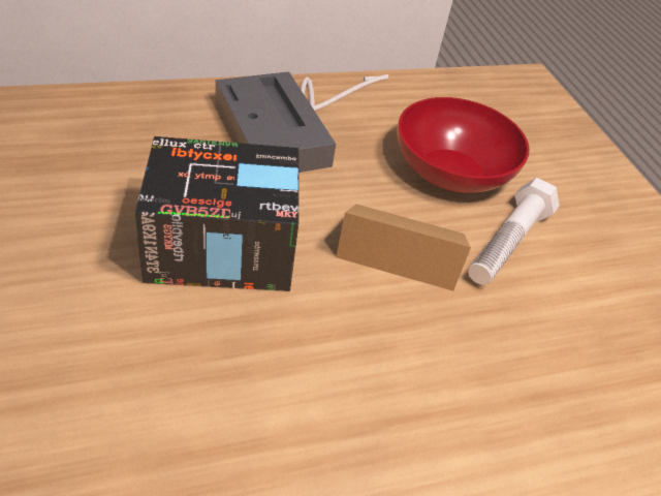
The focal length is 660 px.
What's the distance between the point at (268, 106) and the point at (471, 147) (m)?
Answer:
0.193
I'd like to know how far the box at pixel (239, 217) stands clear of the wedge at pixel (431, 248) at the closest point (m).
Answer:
0.035
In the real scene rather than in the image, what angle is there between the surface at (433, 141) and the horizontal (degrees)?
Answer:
34
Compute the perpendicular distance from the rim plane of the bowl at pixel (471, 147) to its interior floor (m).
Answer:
0.037
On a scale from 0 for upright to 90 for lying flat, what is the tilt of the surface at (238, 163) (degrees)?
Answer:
90
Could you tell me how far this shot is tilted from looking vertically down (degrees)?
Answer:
45
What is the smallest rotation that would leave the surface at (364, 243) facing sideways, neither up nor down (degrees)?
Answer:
0
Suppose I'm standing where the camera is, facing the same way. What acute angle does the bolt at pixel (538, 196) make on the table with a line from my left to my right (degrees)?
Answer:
55
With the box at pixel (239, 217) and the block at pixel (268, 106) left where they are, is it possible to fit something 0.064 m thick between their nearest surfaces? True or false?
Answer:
False.
